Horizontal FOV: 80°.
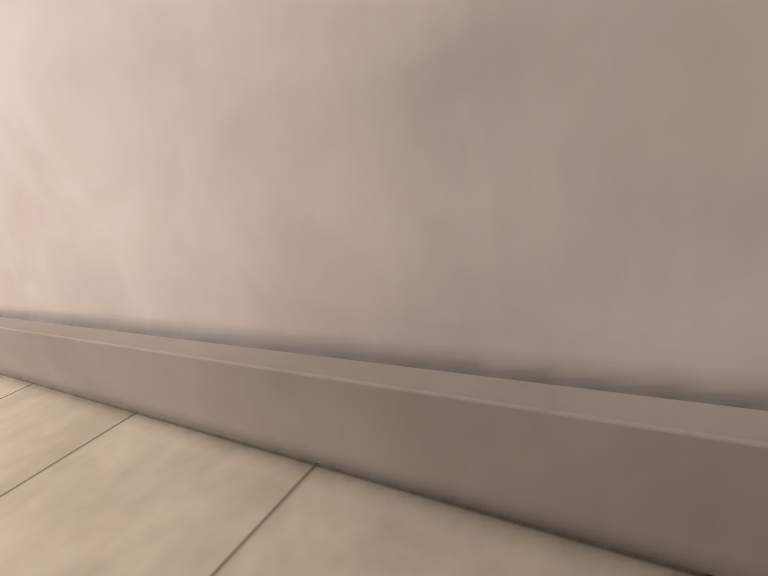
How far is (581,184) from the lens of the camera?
0.506 metres

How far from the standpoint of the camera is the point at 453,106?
54.6cm

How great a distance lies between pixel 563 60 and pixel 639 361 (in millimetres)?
352

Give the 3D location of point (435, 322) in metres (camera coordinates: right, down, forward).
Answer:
(0.076, 0.051, 0.672)

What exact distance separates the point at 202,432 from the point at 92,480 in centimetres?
20.1

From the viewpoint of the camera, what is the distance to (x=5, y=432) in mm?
1095

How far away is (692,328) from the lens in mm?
502

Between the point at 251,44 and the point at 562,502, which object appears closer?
the point at 562,502

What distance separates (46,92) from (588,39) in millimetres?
1062

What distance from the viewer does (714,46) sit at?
41.0 cm

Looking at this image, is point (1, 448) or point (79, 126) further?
point (1, 448)

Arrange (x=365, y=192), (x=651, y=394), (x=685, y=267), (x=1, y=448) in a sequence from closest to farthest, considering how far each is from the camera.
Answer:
(x=685, y=267), (x=651, y=394), (x=365, y=192), (x=1, y=448)

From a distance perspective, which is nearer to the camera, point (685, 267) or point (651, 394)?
point (685, 267)

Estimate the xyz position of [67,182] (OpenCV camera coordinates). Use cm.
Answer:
(-73.0, -24.3, 105.0)

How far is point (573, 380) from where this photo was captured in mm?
595

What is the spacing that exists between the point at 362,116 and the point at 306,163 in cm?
12.3

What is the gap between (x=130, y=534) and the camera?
2.302 feet

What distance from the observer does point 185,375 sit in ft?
2.938

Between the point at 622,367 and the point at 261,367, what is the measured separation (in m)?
0.539

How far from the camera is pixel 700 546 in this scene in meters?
0.482

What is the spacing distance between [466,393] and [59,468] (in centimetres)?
85.1

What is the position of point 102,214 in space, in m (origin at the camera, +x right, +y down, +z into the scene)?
(-0.633, -0.165, 1.024)

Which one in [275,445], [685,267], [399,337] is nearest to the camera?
[685,267]
